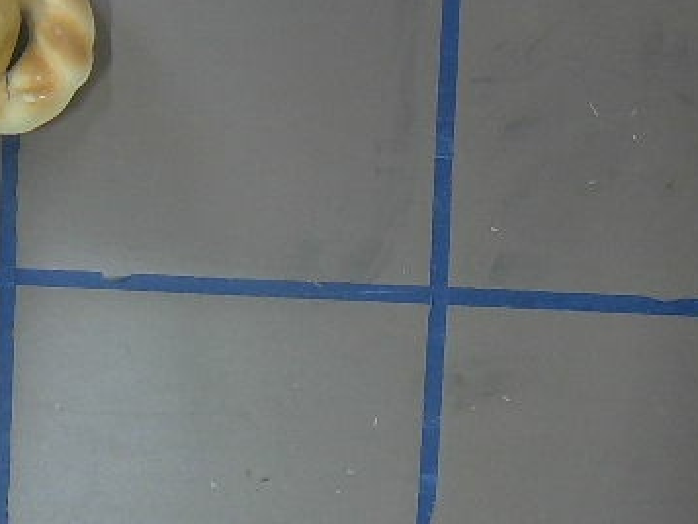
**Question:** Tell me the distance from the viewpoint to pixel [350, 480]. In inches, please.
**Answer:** The depth is 20.0 in.

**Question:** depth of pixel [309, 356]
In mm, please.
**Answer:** It's 509 mm away.

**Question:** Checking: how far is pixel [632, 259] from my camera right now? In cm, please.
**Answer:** 49.6 cm from the camera.

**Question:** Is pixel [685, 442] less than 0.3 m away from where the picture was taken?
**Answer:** Nope.

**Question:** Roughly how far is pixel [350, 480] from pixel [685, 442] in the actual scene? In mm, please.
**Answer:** I'd say 188 mm.

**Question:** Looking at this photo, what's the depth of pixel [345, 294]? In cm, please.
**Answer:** Depth: 50.7 cm.

